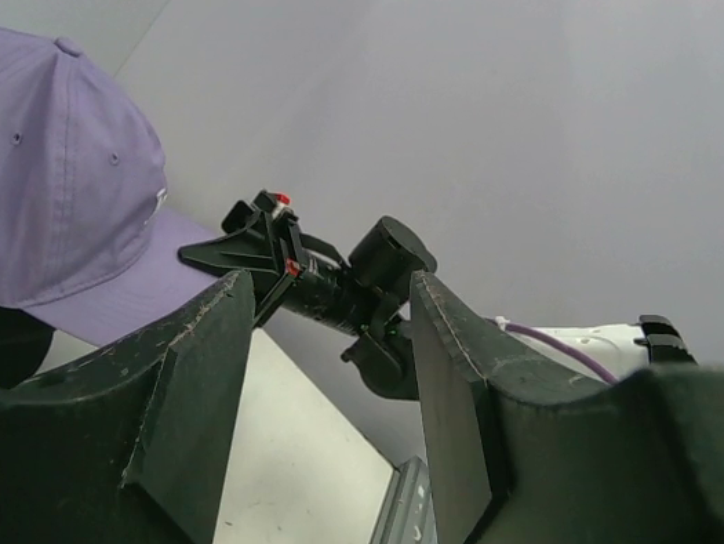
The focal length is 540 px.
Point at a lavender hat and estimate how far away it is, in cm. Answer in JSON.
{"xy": [46, 222], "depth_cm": 30.4}
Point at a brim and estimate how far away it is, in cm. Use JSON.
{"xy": [101, 314], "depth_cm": 34.9}
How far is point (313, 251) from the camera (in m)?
0.514
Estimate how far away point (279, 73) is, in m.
0.766
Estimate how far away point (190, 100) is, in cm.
81.2
